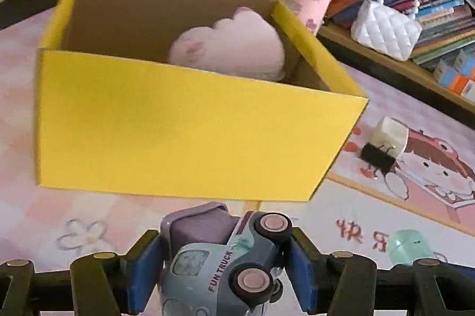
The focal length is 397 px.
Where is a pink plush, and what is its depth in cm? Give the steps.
Location: (230, 44)
Endpoints: (182, 33), (283, 48)
Span in pixels = √((283 - 182)² + (48 - 33)²) = 102 px
Actual span ≈ 9.7 cm
Distance from the camera = focal length · actual span / span in pixels = 397 · 9.7 / 102 = 37.8 cm
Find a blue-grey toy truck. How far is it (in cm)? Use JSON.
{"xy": [219, 279], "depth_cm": 11.4}
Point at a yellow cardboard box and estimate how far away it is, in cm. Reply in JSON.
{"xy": [183, 131], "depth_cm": 27.0}
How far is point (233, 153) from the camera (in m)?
0.295
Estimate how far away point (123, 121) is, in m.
0.254
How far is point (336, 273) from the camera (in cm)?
9.8
